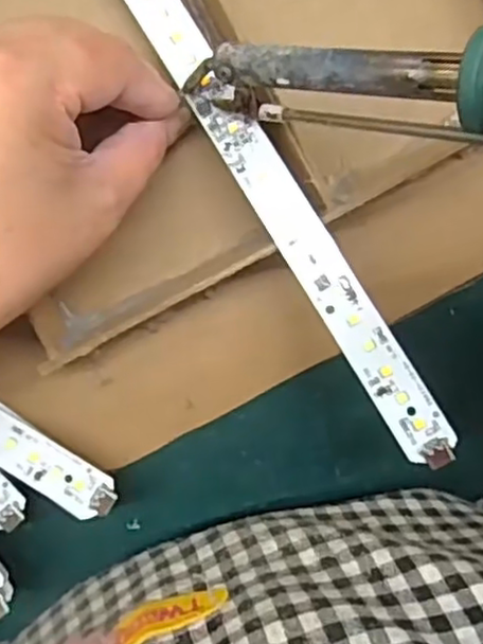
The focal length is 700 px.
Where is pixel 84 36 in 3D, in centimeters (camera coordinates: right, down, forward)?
(-4.6, -8.3, 19.5)

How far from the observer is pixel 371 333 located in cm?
24.3

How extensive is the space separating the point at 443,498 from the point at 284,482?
0.211 ft

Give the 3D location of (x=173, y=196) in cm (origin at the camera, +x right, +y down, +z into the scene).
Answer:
(-2.7, -5.0, 27.8)

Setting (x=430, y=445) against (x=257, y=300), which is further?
(x=257, y=300)

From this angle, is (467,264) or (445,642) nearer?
(445,642)

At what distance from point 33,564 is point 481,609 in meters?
0.18

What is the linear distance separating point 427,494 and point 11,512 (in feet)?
0.52

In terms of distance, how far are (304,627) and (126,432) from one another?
117mm

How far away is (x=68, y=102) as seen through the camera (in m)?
0.18

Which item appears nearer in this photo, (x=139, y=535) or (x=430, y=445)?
(x=430, y=445)

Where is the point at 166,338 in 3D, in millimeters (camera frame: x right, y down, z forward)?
(-30, 6, 285)

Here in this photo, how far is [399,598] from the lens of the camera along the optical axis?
0.21 metres

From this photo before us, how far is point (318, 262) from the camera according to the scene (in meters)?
0.24

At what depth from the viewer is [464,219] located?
28.8 cm

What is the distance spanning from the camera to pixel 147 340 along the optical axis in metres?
0.28

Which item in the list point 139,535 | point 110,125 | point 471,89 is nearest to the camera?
point 471,89

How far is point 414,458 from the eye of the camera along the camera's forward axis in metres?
0.24

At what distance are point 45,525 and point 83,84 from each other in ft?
0.61

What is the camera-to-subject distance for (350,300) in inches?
9.60

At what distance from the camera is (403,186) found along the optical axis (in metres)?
0.28

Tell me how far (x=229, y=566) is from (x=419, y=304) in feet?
0.43

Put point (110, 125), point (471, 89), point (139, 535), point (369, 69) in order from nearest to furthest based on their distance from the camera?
point (471, 89), point (369, 69), point (110, 125), point (139, 535)
